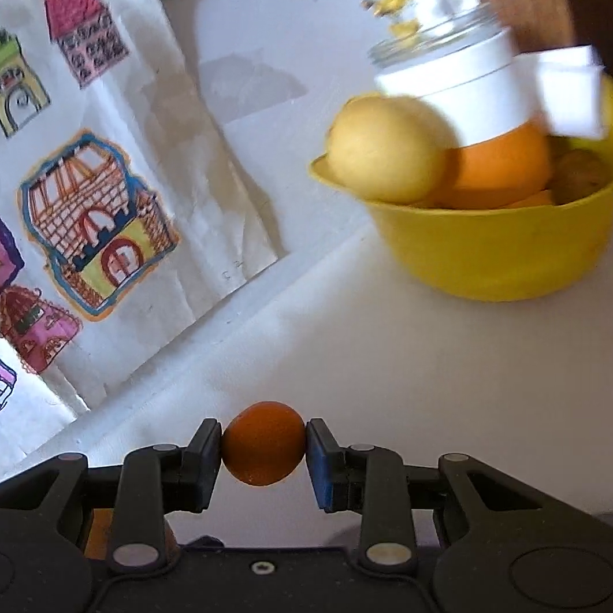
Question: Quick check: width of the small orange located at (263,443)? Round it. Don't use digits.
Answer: one inch

